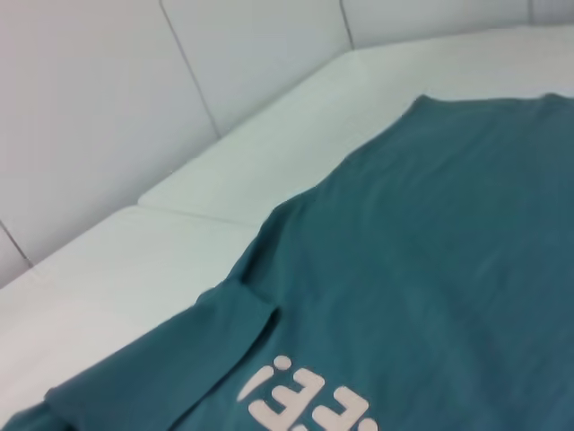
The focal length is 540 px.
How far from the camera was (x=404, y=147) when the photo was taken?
672 millimetres

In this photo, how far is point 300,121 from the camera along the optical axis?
2.994 ft

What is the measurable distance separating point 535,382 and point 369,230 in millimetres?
240

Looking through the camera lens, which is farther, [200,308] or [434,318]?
[200,308]

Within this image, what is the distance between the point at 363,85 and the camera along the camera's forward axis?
949 mm

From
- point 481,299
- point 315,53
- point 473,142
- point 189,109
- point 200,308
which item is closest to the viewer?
point 481,299

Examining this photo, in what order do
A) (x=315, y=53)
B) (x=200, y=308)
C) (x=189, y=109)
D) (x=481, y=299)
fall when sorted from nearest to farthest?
1. (x=481, y=299)
2. (x=200, y=308)
3. (x=189, y=109)
4. (x=315, y=53)

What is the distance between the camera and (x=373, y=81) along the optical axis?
0.948m

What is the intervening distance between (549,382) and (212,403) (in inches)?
9.28

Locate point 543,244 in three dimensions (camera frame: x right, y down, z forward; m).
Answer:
(0.199, 0.021, 0.435)

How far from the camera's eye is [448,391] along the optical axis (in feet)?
1.150

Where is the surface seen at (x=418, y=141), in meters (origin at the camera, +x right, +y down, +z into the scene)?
(0.156, -0.095, 0.674)

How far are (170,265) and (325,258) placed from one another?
20.6cm

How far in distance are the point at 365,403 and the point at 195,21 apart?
75.8 centimetres

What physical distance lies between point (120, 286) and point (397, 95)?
49.9cm

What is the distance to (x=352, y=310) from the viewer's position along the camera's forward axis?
450mm

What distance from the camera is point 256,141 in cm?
90.8

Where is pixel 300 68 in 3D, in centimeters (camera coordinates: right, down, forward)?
(1.6, -30.0, 109.3)

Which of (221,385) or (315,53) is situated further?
(315,53)

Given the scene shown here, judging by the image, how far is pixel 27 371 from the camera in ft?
1.826

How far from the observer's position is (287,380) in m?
0.410

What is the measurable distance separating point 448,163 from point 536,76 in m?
0.228

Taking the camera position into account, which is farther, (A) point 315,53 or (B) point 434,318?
(A) point 315,53
